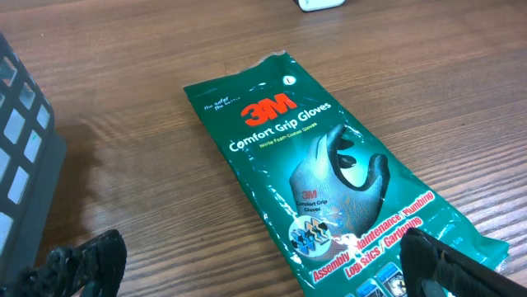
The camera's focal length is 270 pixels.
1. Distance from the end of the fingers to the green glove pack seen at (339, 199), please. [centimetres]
13.5 centimetres
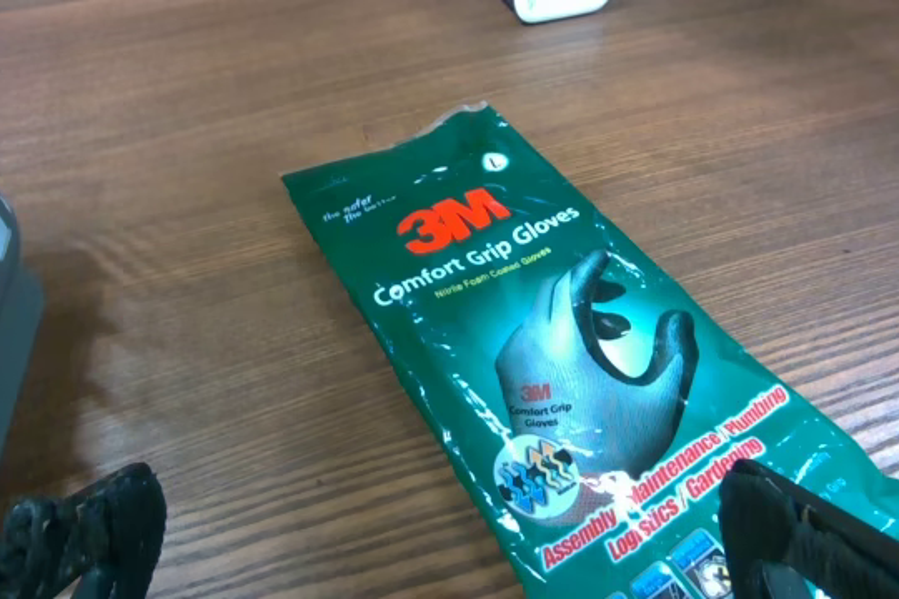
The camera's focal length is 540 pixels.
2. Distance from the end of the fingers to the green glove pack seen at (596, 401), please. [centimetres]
13.5 centimetres
